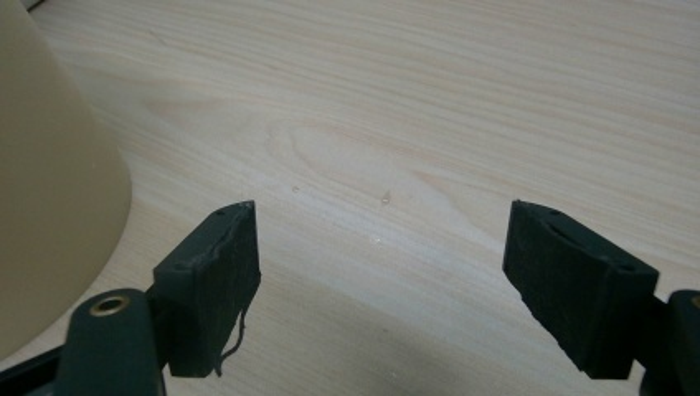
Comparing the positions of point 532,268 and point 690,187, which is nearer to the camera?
point 532,268

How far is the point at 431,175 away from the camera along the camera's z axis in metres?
0.177

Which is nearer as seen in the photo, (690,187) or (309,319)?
(309,319)

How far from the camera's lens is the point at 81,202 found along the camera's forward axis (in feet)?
0.453

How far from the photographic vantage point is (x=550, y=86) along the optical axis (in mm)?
212

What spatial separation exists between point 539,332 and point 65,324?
0.184 meters

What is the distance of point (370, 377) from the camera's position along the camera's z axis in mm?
128

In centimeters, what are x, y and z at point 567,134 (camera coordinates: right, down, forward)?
(11.7, -3.4, 19.1)

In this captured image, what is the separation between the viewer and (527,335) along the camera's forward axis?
13.5 centimetres

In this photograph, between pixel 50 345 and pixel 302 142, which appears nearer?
pixel 50 345

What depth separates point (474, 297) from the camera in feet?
0.470

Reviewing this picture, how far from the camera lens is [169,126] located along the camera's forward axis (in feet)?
0.645

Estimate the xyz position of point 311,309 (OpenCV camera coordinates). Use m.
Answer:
(-0.015, 0.044, 0.141)

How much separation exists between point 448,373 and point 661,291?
96 millimetres

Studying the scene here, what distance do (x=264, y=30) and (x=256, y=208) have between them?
144 mm

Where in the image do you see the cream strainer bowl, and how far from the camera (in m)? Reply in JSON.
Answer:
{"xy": [50, 180], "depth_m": 0.124}

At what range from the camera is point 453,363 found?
0.427ft

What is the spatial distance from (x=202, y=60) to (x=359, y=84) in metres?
0.103
